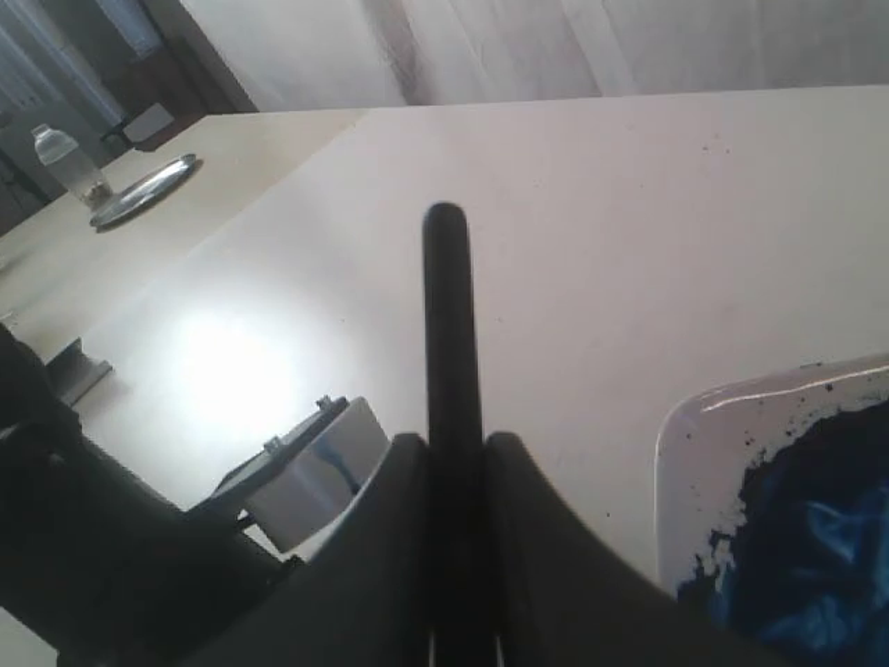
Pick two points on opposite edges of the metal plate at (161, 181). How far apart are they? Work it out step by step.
Actual size: about 26.4 cm
Opposite edges: (91, 224), (198, 161)
Size in the image = sqrt((198 - 91)^2 + (224 - 161)^2) = 124 px
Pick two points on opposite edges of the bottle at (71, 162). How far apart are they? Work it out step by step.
Actual size: about 8.4 cm
Opposite edges: (56, 178), (82, 152)
Size in the image = sqrt((82 - 56)^2 + (178 - 152)^2) = 37 px
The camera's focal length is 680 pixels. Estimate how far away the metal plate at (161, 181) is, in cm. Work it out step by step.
Depth = focal length * actual size / size in the image = 680 * 26.4 / 124 = 144.8 cm
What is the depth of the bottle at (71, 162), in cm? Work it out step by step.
Depth = focal length * actual size / size in the image = 680 * 8.4 / 37 = 154.4 cm
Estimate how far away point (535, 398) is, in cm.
39.5
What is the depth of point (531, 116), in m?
0.729
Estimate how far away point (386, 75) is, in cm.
125.2
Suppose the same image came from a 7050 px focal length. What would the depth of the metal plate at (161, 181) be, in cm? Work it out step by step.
Depth = focal length * actual size / size in the image = 7050 * 26.4 / 124 = 1501.0 cm
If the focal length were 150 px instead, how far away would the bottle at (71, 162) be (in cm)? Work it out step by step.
Depth = focal length * actual size / size in the image = 150 * 8.4 / 37 = 34.1 cm
